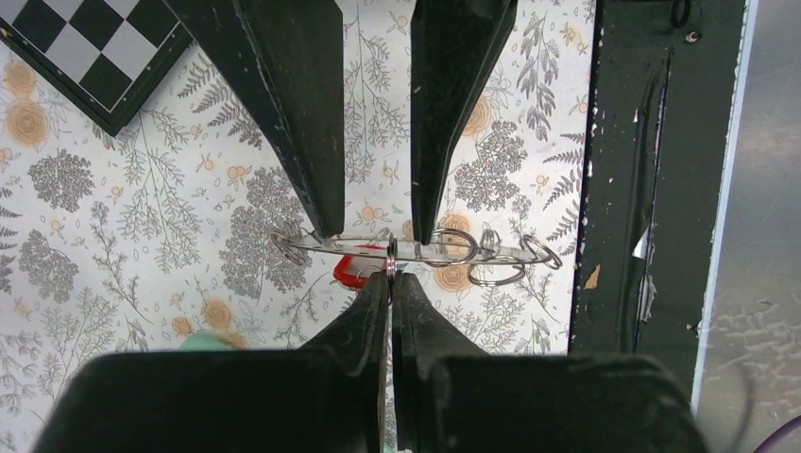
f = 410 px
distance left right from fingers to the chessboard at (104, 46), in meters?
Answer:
left: 0.256 meters
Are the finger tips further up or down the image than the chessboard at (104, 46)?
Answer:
down
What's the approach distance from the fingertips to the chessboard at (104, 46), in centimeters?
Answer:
about 26.3 centimeters
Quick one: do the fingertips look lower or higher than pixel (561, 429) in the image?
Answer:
higher
